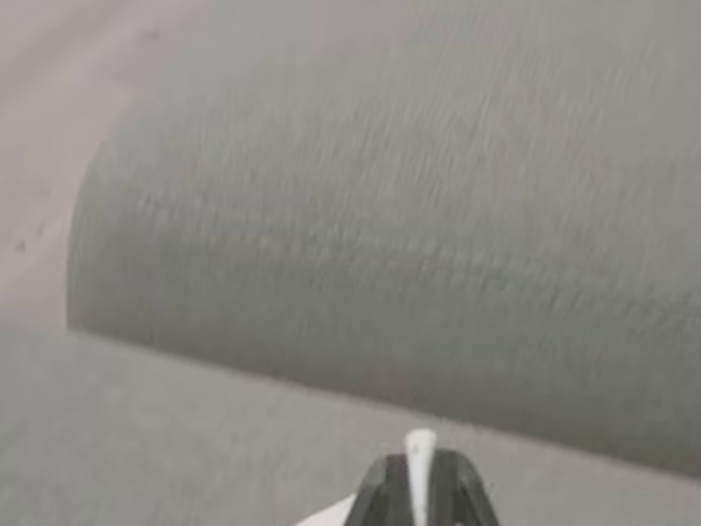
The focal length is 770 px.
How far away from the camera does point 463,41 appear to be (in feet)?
1.361

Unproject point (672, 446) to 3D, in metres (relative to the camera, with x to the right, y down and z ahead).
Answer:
(0.120, 0.067, 0.273)

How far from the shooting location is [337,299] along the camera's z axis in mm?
314

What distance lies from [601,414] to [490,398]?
0.140 ft

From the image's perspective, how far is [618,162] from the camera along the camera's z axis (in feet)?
1.086

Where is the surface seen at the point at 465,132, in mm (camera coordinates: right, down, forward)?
(51, -56, 355)

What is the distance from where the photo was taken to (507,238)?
31.0 cm

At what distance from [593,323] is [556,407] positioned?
35 mm

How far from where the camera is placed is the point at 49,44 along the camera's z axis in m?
1.414

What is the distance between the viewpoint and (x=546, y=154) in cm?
34.0

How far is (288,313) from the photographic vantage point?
0.320 metres

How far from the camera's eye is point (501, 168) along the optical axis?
33.6cm

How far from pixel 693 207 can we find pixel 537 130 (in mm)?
79

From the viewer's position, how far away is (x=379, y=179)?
1.117ft

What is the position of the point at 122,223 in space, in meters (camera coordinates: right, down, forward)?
(-0.101, -0.016, 0.363)

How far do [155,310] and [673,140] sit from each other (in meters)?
0.235
